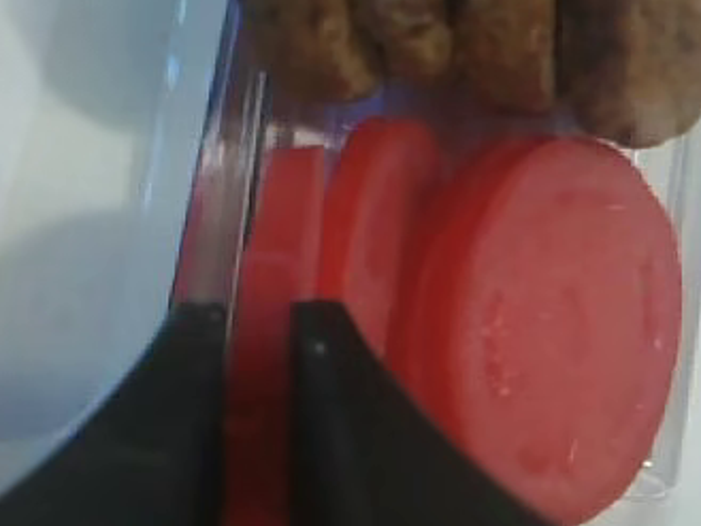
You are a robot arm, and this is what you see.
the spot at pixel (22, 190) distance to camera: 21.9 cm.
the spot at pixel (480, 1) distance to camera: 17.6 cm.
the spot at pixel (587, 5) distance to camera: 18.9 cm.
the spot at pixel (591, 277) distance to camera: 23.1 cm.
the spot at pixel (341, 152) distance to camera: 19.7 cm.
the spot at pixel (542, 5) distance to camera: 18.0 cm.
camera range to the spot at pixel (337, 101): 18.7 cm.
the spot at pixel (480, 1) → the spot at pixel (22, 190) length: 10.6 cm.
